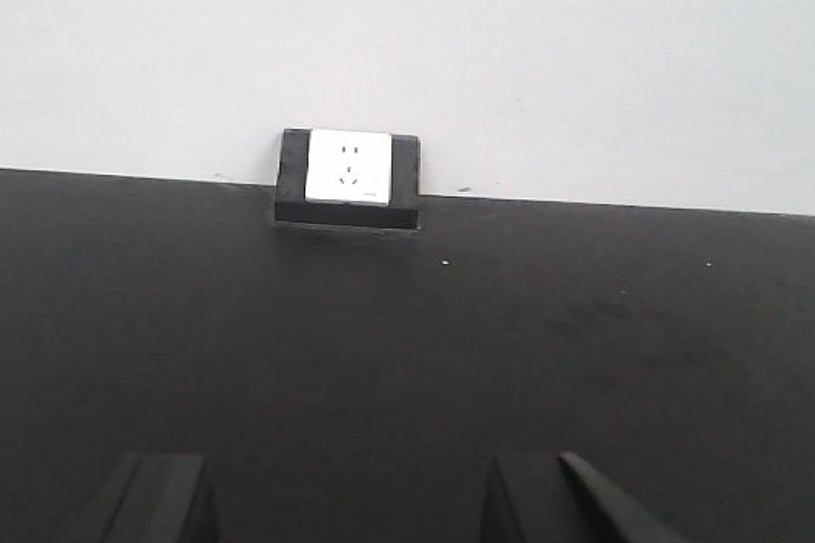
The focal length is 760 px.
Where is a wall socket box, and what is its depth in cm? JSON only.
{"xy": [344, 178], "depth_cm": 77.5}
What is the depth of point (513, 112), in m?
0.799
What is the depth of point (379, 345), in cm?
60.4
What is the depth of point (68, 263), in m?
0.688
